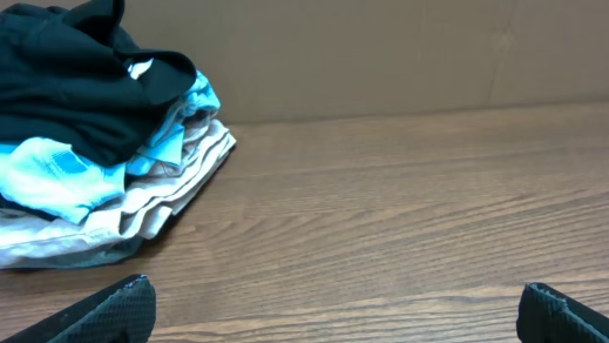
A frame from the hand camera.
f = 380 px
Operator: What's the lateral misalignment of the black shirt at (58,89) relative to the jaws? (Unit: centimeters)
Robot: left by 23.2 centimeters
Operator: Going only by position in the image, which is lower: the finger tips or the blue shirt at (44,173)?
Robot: the finger tips
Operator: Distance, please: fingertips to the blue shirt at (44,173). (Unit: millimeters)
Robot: approx. 304 millimeters
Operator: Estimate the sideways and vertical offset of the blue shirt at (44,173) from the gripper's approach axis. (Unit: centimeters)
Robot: left by 23.0 centimeters / down by 6.5 centimeters
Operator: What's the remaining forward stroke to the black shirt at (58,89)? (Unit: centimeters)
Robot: approx. 23.4 centimeters
